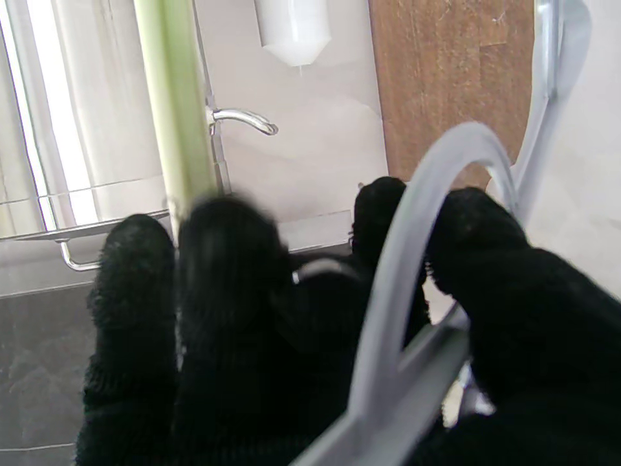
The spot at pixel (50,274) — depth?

35.6 cm

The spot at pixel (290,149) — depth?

33.8 cm

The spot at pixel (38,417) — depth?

37.4 cm

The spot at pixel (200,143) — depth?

9.8 cm

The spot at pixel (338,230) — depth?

35.5 cm

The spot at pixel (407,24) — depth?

33.1 cm

